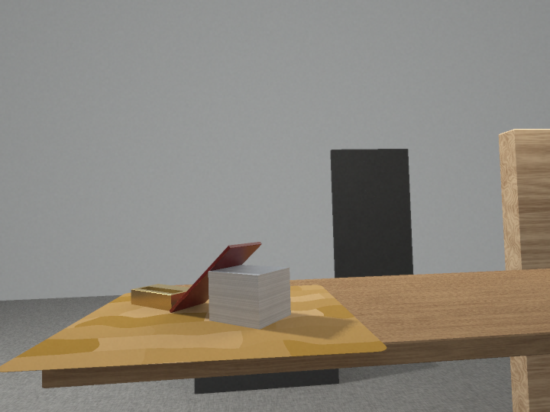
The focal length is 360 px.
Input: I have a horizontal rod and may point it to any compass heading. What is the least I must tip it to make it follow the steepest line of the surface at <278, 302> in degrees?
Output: Roughly 90°
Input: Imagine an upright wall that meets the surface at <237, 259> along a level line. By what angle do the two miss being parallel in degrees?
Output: Roughly 50°
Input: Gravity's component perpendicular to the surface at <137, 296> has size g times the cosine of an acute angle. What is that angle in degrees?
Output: Roughly 90°
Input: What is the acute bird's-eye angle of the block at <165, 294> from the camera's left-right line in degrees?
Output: Roughly 34°
